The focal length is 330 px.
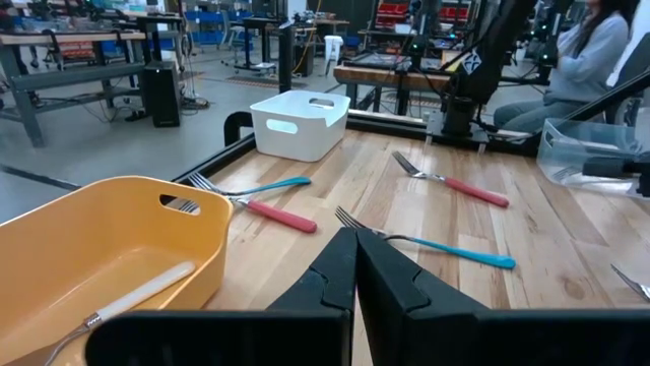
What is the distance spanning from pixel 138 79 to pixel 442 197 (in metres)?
3.93

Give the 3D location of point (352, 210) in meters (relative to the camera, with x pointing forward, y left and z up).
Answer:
(0.435, -0.034, -0.032)

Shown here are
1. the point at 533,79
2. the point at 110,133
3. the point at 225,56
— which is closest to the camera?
the point at 533,79

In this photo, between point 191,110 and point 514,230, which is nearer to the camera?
point 514,230

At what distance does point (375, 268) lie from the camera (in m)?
0.08

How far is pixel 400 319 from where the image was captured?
6.2 centimetres

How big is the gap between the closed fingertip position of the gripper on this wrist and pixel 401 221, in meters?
0.32

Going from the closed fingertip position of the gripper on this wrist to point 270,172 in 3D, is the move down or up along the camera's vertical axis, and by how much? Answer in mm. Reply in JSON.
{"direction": "up", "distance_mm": 42}

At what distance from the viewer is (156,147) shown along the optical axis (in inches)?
112.87

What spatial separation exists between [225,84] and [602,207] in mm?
5109

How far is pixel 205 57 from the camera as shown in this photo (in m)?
5.09

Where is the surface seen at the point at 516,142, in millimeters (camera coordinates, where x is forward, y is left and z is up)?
(666, -385, 89)

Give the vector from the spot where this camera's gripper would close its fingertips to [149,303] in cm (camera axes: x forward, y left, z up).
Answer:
(16.5, 15.9, -7.9)

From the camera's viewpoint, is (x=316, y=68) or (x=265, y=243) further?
(x=316, y=68)

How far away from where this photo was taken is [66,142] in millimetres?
2875

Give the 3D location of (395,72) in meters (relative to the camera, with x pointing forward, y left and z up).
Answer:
(1.624, -0.337, 0.563)

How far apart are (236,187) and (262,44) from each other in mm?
4920

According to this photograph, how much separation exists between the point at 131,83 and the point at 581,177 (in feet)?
14.14

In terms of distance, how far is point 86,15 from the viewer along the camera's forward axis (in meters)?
3.23

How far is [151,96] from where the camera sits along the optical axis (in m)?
3.39

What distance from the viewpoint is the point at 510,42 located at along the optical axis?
566mm

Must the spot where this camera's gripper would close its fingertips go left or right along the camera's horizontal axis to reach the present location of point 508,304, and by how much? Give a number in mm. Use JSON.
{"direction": "right", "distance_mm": 156}

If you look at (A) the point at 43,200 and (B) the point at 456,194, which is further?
(A) the point at 43,200

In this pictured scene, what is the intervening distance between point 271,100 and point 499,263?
488 mm

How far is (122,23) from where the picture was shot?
10.716 ft

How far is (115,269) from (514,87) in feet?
6.38

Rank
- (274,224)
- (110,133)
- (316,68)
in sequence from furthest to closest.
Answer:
(316,68) > (110,133) > (274,224)
